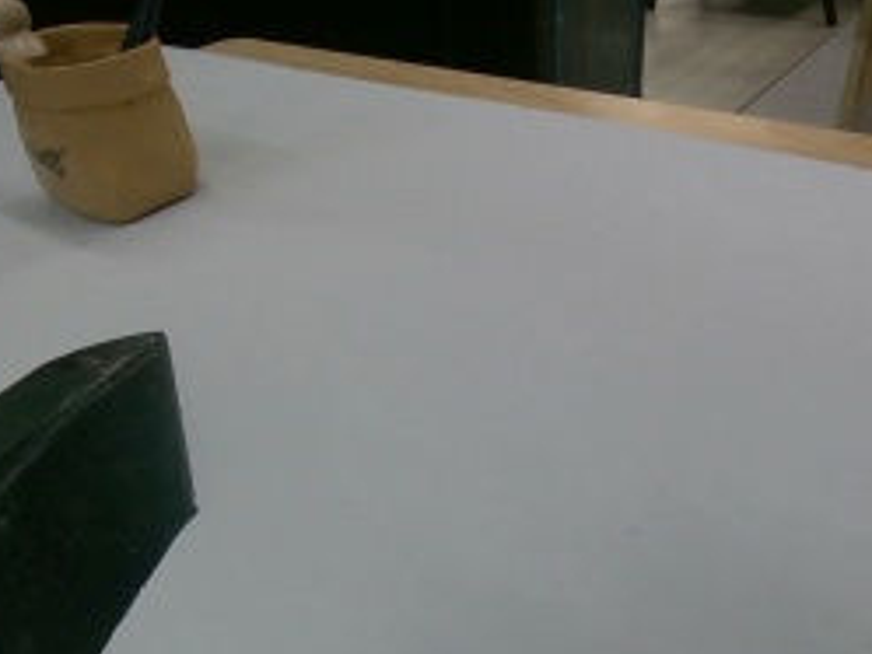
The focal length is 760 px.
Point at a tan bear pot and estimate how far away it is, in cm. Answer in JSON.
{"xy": [103, 120], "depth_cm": 34.8}
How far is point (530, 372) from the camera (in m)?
0.273
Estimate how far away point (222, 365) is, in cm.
28.3
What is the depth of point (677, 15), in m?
3.264
